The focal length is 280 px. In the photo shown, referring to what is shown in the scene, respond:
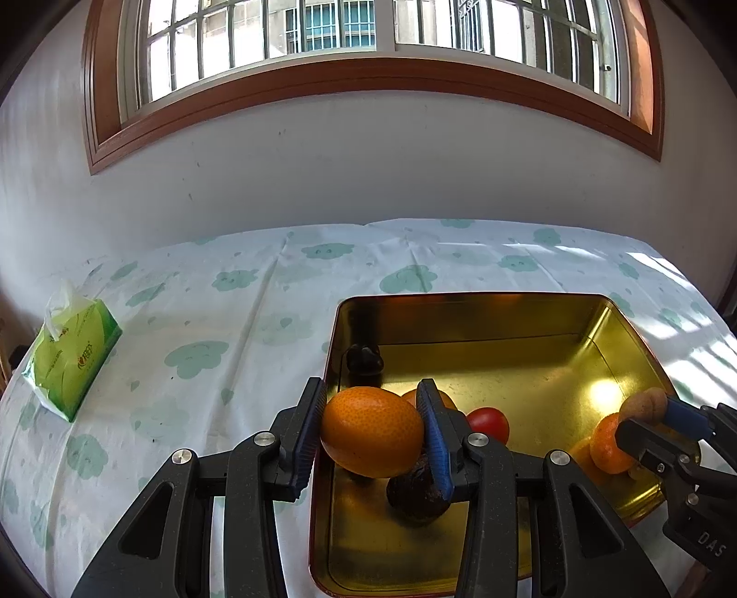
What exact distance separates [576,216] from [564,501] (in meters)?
0.71

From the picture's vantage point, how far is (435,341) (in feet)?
0.71

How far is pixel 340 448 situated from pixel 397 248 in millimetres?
292

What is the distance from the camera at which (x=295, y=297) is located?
28.2 cm

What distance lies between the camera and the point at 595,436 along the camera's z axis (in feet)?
0.41

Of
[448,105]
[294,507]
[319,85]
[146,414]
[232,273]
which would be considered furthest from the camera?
[448,105]

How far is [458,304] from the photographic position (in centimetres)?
19.4

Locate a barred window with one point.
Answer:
(369, 42)

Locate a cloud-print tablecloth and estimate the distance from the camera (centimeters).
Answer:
(239, 322), 25.3 centimeters

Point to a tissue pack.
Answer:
(74,354)

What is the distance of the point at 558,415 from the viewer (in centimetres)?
16.1

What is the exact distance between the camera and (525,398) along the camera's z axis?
17.7cm

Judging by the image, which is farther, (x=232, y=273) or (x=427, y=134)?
(x=427, y=134)

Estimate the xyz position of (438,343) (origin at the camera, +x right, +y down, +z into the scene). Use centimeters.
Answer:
(5.4, 2.5, 21.9)

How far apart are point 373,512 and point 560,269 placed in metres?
0.35

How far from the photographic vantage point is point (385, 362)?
0.21 m

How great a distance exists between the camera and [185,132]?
15.81 inches

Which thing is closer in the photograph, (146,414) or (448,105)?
(146,414)

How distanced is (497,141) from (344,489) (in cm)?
59.0

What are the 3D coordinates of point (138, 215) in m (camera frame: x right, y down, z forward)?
(-0.573, -0.238, 0.496)
